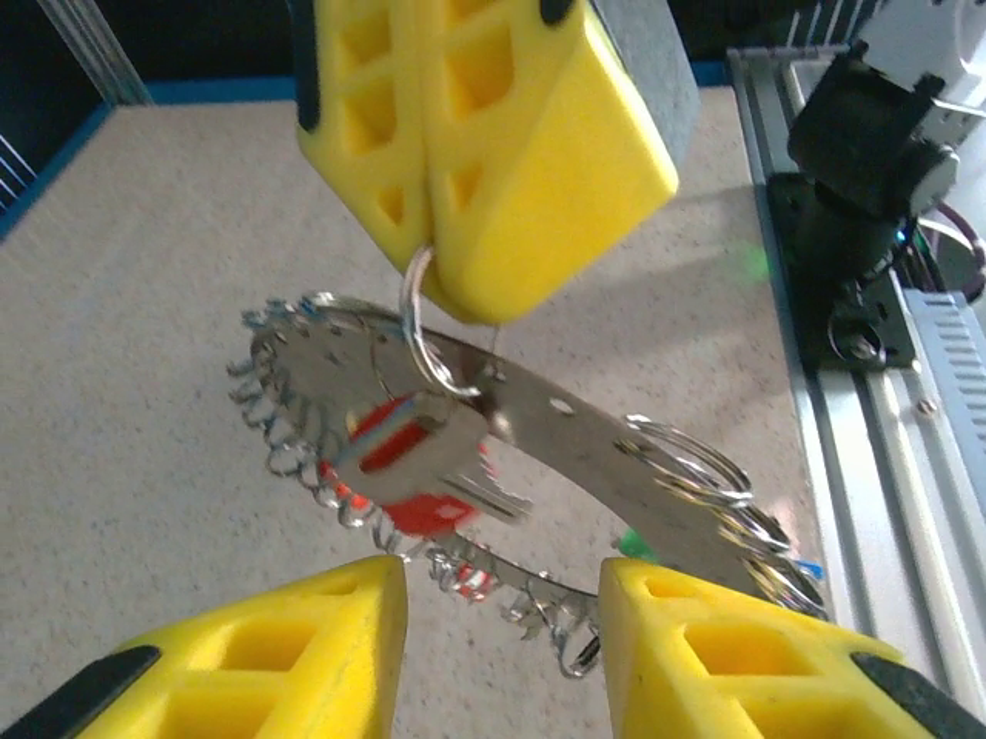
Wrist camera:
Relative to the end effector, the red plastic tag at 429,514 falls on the left.
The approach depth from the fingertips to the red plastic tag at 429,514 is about 0.024 metres.
